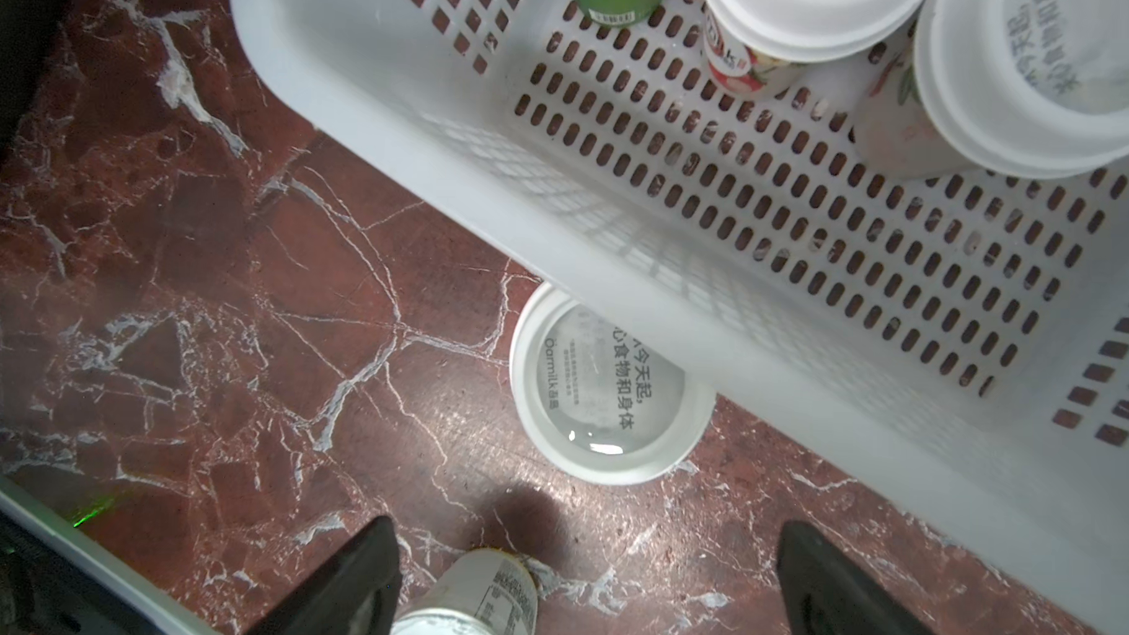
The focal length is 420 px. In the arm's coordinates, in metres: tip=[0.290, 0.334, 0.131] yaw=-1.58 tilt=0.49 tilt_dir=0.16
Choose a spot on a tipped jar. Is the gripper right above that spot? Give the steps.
Tipped jar: at (466, 610)
Going straight down, the gripper lands at: (598, 477)
Error right in the picture: about -0.055 m
Error up in the picture: about -0.065 m
Picture right, in the arm's axes = (cos(yaw), sin(yaw)) = (cos(-1.58), sin(-1.58)) = (-0.009, -1.000)
Picture up, in the arm's axes = (-sin(yaw), cos(yaw)) = (1.000, -0.009)
Move = error right * picture right + error up * picture up = -0.055 * (-0.009, -1.000) + (-0.065) * (1.000, -0.009) = (-0.065, 0.056) m
Target = tip + move = (0.290, 0.334) + (-0.065, 0.056) = (0.225, 0.390) m
Distance to move = sqrt((-0.065)^2 + 0.056^2) = 0.086 m
Lined up (within 0.02 m)? 0.086 >= 0.02, so no
